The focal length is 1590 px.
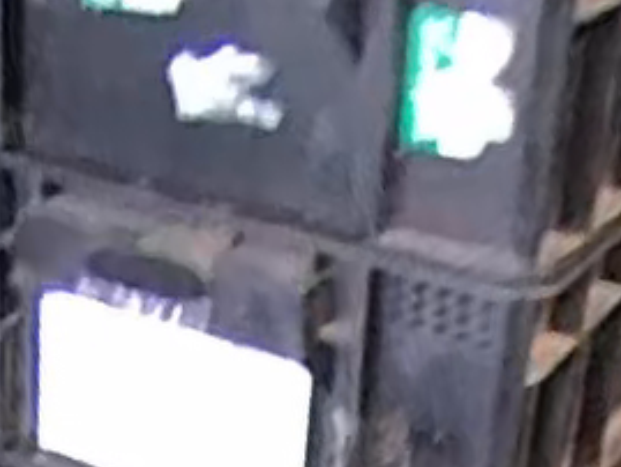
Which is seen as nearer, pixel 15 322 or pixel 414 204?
pixel 414 204

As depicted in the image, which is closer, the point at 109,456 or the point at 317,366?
the point at 317,366

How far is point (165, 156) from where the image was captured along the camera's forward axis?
19.60 inches

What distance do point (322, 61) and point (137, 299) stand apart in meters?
0.100

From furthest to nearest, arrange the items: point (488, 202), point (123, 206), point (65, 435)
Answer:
point (65, 435) → point (123, 206) → point (488, 202)

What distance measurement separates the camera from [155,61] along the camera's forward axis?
0.496 meters

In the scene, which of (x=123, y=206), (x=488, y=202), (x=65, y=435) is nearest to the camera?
(x=488, y=202)

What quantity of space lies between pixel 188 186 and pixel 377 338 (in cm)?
7.7

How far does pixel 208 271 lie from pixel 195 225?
0.015 metres

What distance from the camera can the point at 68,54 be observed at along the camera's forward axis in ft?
1.687

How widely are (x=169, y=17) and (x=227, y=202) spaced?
0.058 m

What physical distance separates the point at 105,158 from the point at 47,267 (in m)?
0.039

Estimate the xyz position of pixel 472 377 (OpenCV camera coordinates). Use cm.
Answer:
(4.8, 4.3, 46.7)

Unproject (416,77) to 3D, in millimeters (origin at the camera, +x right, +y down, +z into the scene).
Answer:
(30, -44, 448)

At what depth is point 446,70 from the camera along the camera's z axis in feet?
1.459

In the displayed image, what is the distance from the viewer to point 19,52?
522 millimetres

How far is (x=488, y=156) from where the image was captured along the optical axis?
447 millimetres

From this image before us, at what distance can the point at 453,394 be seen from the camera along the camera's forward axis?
1.549ft

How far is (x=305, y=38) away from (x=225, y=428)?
134mm

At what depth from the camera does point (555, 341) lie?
0.484 metres

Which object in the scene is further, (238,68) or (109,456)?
(109,456)

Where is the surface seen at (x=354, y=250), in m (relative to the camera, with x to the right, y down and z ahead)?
(0.013, 0.005, 0.464)

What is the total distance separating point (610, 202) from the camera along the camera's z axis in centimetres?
51.5
